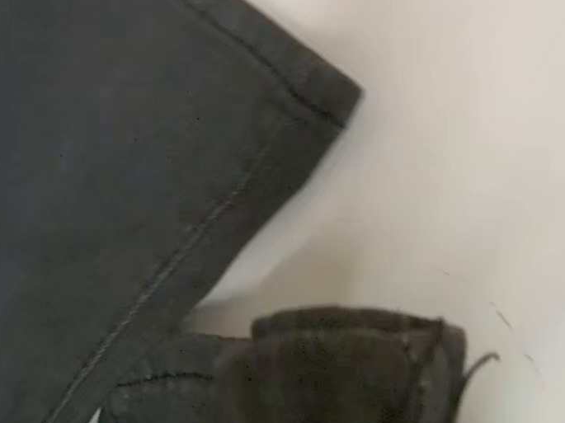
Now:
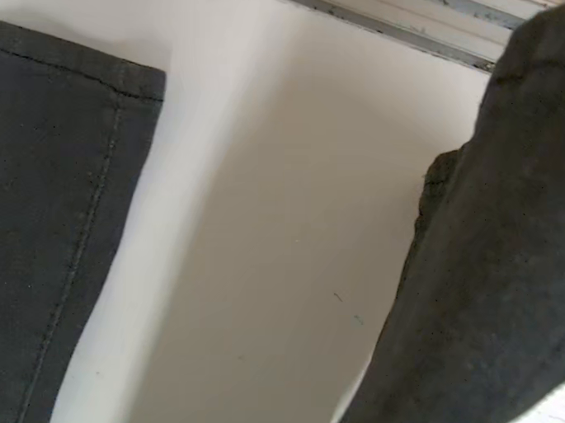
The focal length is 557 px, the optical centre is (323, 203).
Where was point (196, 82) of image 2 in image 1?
out of view
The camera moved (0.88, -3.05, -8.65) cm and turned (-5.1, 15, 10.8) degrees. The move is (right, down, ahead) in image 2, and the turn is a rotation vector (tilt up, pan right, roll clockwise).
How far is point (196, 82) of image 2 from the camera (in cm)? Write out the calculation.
In image 1: out of view, so can't triangulate
Depth by eye ≈ 28.1 cm
